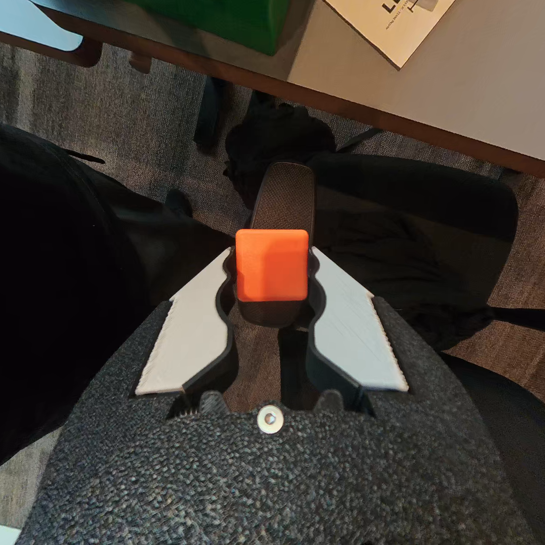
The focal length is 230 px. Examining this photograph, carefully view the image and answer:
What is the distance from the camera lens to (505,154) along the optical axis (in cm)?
24.3

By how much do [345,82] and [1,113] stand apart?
151.6 centimetres

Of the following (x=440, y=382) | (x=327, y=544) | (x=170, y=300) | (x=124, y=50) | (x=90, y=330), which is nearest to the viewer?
(x=327, y=544)

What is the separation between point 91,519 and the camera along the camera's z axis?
38 mm

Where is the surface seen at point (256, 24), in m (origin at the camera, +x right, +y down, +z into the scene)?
(-0.013, -0.208, 0.192)

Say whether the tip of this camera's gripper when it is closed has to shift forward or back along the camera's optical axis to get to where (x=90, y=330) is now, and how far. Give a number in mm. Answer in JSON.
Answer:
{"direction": "forward", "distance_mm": 33}

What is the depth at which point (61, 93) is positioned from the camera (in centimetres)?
95.0

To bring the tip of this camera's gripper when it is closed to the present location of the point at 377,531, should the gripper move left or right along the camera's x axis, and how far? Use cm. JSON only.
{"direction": "right", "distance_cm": 1.8}

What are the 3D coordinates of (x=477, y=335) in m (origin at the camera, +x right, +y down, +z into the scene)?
(0.927, 0.283, 1.036)

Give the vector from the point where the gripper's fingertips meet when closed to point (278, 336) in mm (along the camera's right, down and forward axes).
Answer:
(14, 160, 367)

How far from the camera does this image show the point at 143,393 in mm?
60

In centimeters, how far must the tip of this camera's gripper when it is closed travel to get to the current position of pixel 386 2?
27.5

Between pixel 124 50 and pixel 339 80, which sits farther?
pixel 124 50

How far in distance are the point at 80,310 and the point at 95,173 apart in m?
0.168

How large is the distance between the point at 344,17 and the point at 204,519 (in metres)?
0.352

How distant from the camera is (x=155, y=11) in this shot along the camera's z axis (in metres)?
0.230

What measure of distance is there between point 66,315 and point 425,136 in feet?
1.247

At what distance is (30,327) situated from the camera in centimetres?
14.8

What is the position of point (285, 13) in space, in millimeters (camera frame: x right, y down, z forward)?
(12, -243, 214)

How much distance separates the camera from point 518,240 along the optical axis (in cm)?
95.7

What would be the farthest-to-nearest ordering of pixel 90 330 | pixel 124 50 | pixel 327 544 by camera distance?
pixel 124 50, pixel 90 330, pixel 327 544

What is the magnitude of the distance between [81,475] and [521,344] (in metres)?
1.547

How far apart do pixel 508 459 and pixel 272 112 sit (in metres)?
0.747

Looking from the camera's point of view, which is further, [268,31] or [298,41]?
[298,41]

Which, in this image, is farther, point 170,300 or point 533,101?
point 533,101

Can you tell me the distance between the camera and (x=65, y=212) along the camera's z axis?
18.3 cm

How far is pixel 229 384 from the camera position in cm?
7.6
